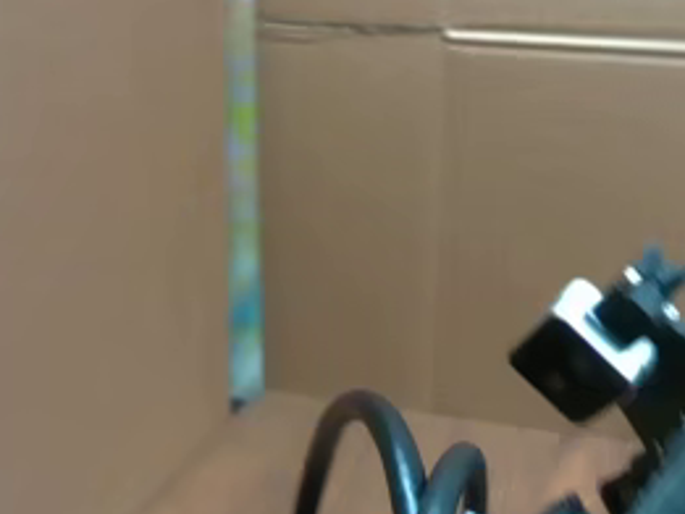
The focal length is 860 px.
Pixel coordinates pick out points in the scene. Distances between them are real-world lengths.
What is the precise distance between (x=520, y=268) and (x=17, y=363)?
520 mm

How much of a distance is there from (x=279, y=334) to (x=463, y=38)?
0.420m

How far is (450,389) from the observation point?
1004mm

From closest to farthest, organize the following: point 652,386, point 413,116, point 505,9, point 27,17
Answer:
1. point 652,386
2. point 27,17
3. point 505,9
4. point 413,116

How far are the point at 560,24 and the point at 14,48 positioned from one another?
1.665 ft

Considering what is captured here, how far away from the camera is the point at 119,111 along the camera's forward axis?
74.6cm

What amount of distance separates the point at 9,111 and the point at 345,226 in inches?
17.30

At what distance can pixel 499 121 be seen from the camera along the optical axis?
89.2 centimetres

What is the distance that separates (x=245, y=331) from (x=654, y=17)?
580 millimetres

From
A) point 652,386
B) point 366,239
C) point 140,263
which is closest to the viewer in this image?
point 652,386

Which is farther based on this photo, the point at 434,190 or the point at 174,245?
the point at 434,190

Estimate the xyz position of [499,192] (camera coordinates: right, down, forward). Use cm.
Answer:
(17.2, -6.9, 91.4)

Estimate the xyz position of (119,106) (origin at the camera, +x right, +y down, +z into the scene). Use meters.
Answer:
(-0.185, -0.127, 0.745)

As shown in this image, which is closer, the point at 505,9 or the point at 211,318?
the point at 505,9

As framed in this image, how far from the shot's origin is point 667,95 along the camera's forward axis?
0.829m

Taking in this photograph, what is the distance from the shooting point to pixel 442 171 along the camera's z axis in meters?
0.929

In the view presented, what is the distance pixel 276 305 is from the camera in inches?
41.36

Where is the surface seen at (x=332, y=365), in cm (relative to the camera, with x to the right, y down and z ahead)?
(-1.0, 13.3, 104.9)

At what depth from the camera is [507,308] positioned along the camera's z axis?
95.0 cm

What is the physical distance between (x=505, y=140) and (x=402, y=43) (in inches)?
5.86

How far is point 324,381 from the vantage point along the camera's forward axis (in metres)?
1.060

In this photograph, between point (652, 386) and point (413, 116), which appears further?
point (413, 116)

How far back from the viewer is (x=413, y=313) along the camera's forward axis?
0.990 metres
